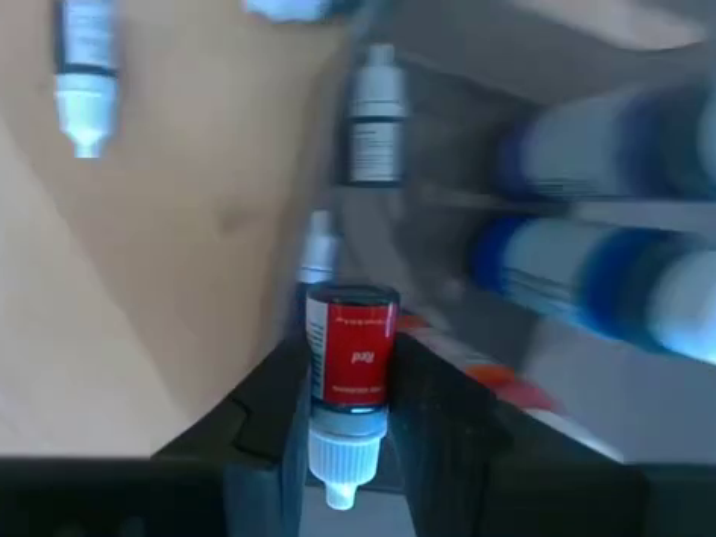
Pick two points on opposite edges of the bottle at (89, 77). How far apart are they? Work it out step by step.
Actual size ~ 1.8 cm
Opposite edges: (56, 79), (116, 77)
Size in the image = sqrt((116 - 56)**2 + (79 - 77)**2) = 60 px
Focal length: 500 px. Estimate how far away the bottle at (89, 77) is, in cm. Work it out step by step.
Depth = focal length * actual size / size in the image = 500 * 1.8 / 60 = 15.0 cm
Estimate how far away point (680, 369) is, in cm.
24.4
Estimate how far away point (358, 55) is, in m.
0.182
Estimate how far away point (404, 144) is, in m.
0.192
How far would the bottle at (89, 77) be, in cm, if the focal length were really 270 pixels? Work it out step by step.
Depth = focal length * actual size / size in the image = 270 * 1.8 / 60 = 8.1 cm
